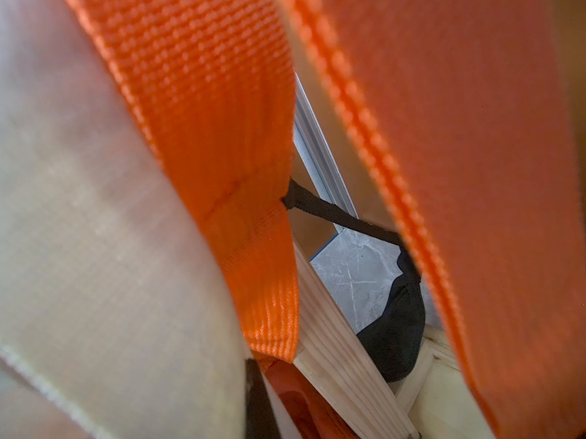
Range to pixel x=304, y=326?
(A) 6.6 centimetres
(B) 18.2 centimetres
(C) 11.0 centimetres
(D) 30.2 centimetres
B
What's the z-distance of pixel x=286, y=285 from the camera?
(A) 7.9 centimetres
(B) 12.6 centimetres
B
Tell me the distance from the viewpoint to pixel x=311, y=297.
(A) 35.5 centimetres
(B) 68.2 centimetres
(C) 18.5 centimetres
C
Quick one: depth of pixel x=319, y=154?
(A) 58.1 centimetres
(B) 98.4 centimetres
A
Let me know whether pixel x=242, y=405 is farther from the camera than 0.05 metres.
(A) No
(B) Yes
B
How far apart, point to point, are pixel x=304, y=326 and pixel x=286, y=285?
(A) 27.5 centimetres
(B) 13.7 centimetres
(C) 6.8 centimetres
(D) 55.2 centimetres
C
